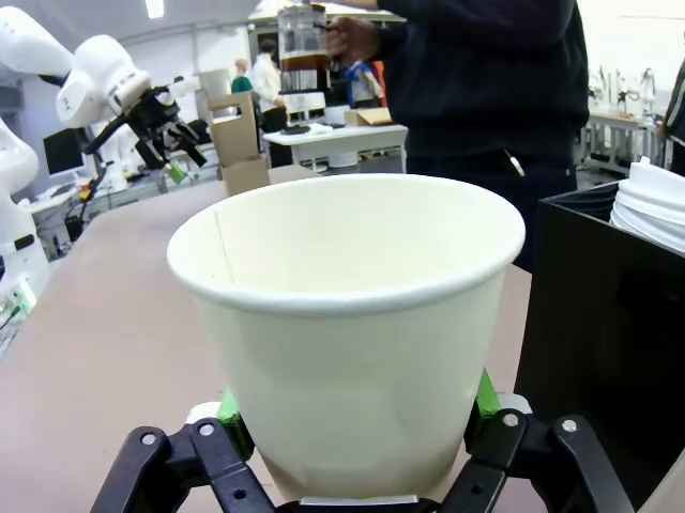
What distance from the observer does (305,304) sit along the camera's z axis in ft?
0.197

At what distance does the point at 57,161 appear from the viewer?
8.415 feet

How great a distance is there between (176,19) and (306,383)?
6393 millimetres

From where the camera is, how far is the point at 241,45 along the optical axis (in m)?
5.788

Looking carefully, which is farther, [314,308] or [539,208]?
[539,208]

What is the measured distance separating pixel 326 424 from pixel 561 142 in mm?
551

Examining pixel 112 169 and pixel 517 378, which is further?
pixel 112 169

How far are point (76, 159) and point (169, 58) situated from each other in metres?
3.810

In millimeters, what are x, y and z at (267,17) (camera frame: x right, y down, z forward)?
(-1310, -4314, 5743)

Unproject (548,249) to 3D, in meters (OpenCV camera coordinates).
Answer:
(0.095, -0.007, 0.163)

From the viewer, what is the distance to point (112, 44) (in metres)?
0.539

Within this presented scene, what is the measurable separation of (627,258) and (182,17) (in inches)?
249.78

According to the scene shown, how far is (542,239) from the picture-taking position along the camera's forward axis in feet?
0.544

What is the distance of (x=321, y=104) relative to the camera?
5330 mm

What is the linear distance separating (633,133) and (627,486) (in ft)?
18.687

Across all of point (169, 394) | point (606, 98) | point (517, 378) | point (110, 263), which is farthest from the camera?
point (606, 98)

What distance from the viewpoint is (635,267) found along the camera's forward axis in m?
0.118

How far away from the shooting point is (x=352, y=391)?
7.1 cm

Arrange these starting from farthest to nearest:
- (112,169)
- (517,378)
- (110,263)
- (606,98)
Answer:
1. (606,98)
2. (112,169)
3. (110,263)
4. (517,378)

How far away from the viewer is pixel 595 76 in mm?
4083

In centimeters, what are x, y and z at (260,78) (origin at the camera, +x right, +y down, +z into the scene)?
(-93.6, -214.2, 405.0)

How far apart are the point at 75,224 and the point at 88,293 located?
77.12 inches

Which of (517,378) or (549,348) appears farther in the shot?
(517,378)
